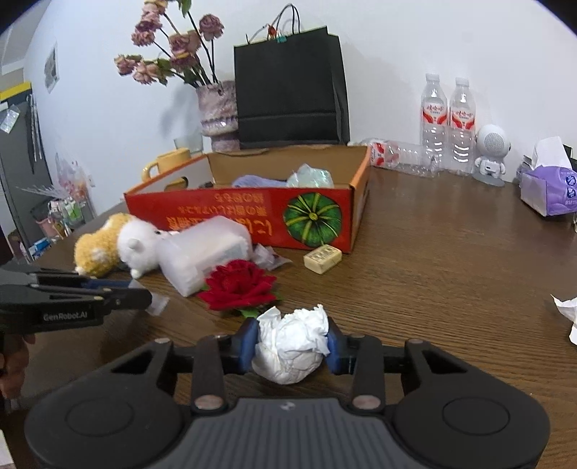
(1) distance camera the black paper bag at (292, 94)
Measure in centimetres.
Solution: Depth: 51.1 centimetres.
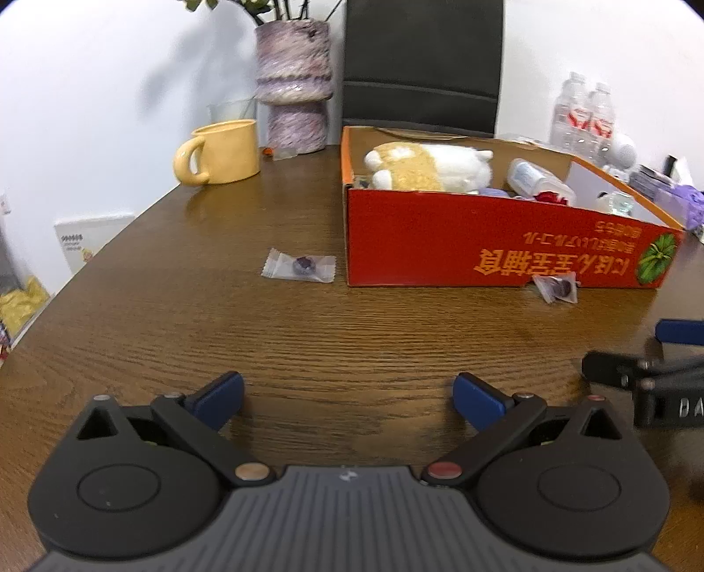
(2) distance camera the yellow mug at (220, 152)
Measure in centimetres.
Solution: Depth: 38.3 centimetres.
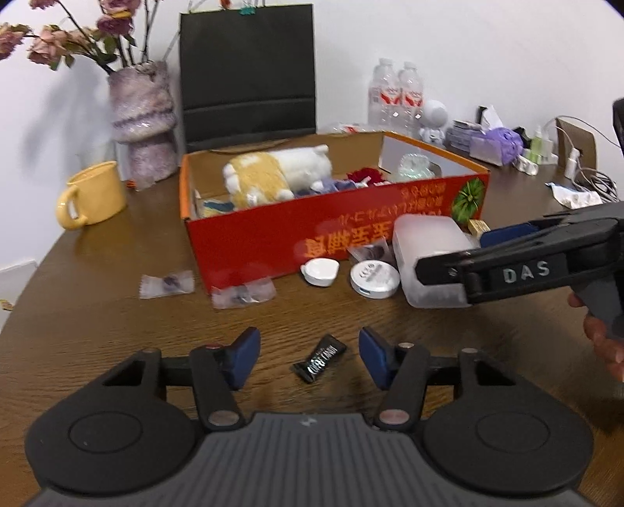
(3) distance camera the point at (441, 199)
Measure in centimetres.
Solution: Depth: 27.4 centimetres.
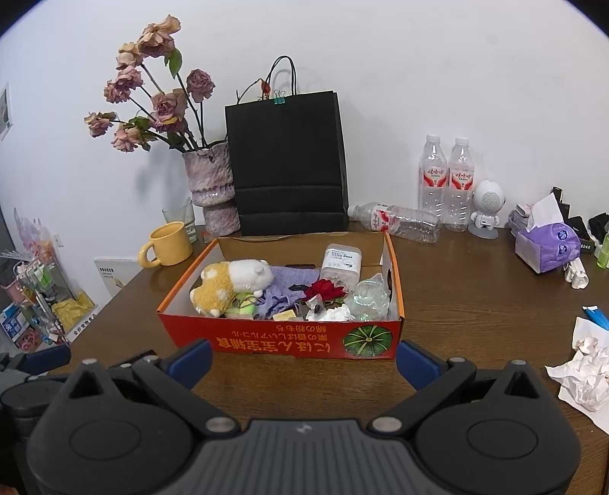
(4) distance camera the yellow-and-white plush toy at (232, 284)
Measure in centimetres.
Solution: Depth: 43.8 centimetres.
